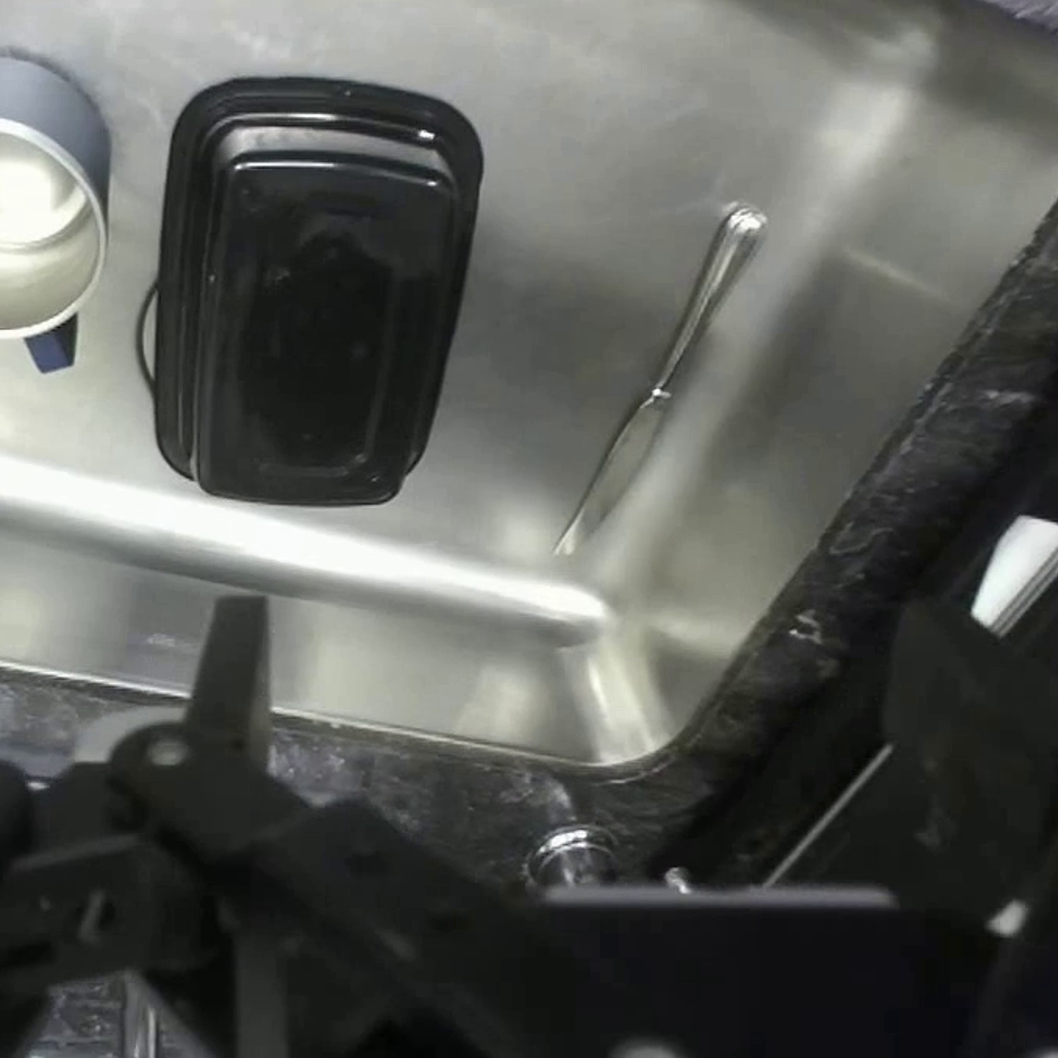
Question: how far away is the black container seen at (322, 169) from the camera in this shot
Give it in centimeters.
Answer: 49 centimeters

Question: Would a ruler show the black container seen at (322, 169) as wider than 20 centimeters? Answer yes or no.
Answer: no

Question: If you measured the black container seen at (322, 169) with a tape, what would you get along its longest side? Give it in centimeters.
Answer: 21 centimeters

